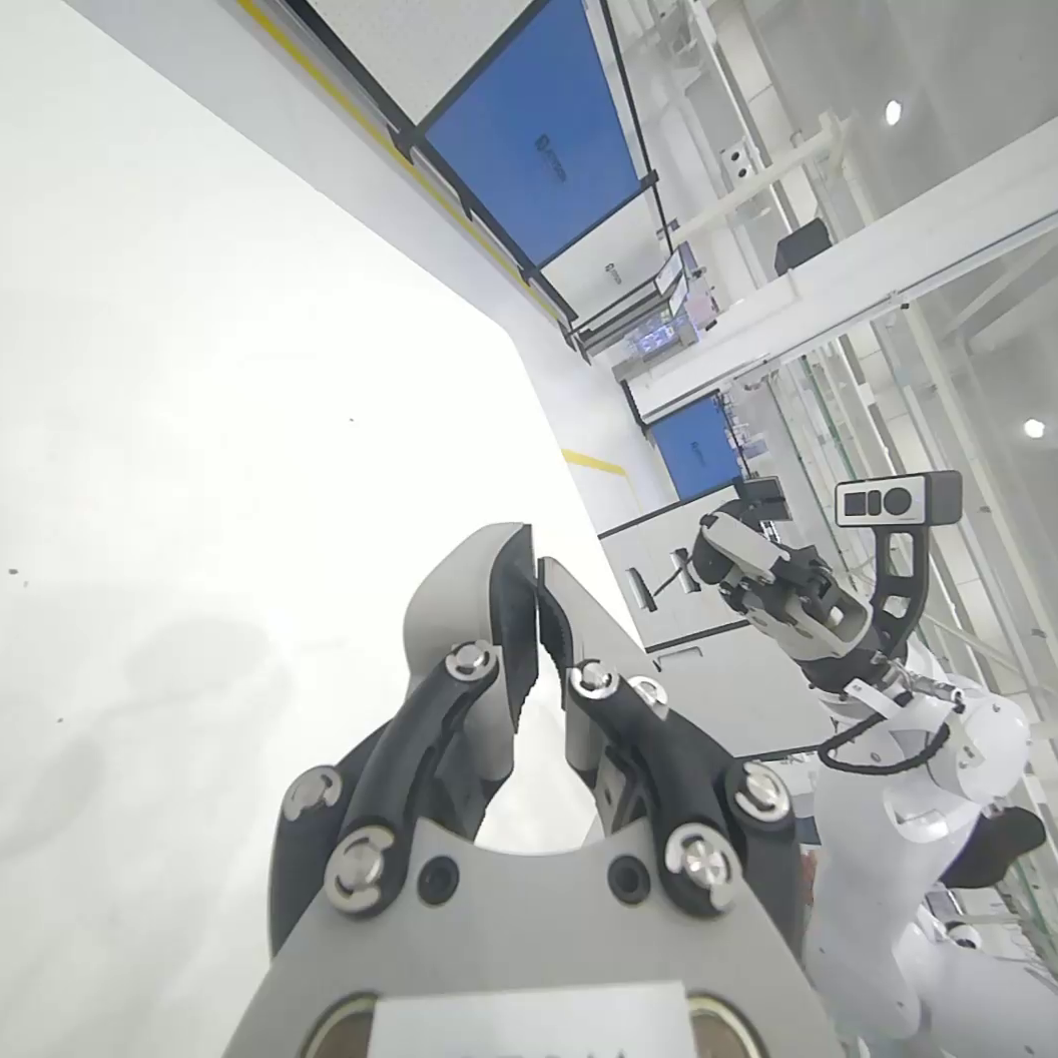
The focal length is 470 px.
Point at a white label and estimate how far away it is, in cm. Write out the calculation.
Position in the image: (609, 1019)
Edges: (374, 1019), (687, 1019)
Size in pixels = 687 - 374 = 313 px
Physical size ≈ 3.4 cm
Depth = focal length × physical size / size in pixels = 470 × 3.4 / 313 = 5.1 cm
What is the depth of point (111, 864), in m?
0.142
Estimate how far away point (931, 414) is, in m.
3.625
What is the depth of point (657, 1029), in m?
0.048
